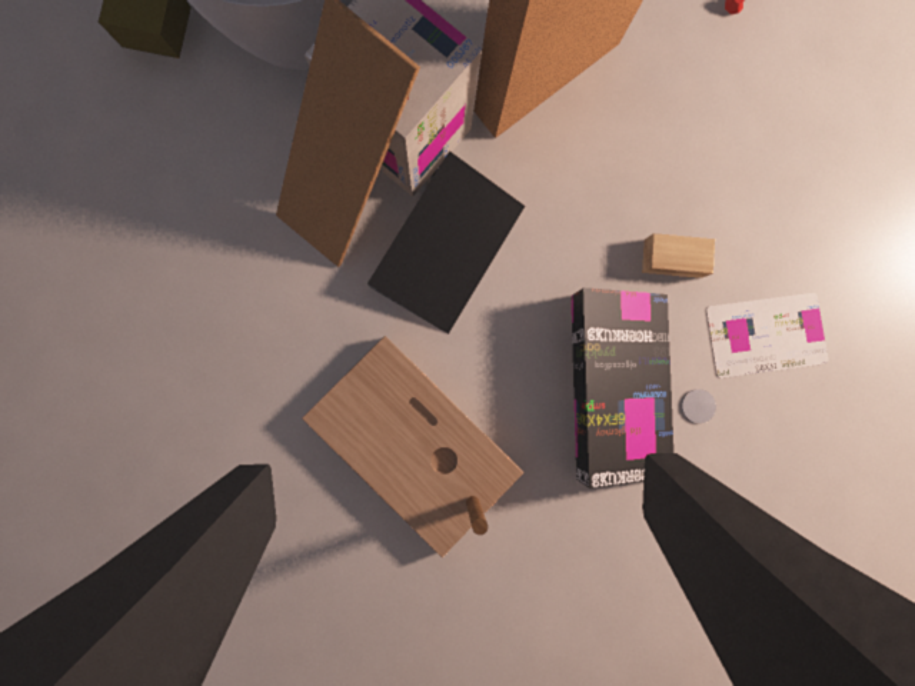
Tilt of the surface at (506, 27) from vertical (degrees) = 0°
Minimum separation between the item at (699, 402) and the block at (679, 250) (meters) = 0.083 meters
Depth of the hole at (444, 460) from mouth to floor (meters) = 0.007 meters
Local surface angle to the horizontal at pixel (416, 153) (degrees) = 90°
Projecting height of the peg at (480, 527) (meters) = 0.067 meters
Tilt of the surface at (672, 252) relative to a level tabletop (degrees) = 0°
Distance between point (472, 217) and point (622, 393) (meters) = 0.166 meters
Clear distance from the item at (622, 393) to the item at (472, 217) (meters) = 0.063 meters
